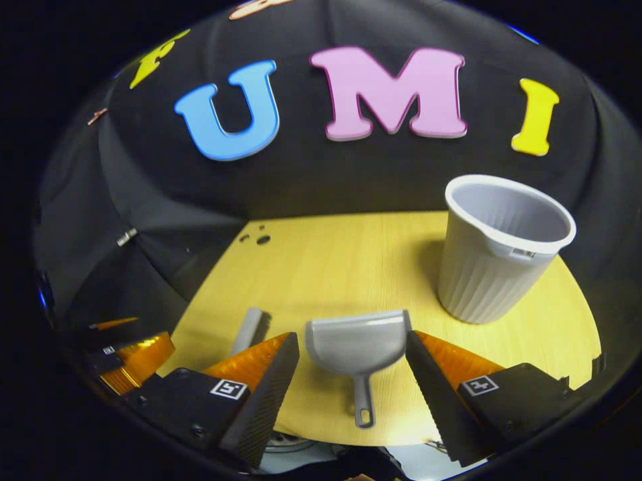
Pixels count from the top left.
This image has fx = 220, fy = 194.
Q: Compute the depth of the point at <333, 163> in camera coordinates.
A: 52.3 centimeters
Q: How far off is the point at <238, 210> from whoever took this picture?
A: 70.7 centimeters
Q: Give me the depth of the point at <312, 221>.
A: 69.3 centimeters
Q: What is the distance between the camera and the lit desktop at <345, 267>?
A: 50.1 centimeters
Q: what's the gap in depth from the point at <358, 180> to the point at <322, 224>
A: 12.3 centimeters
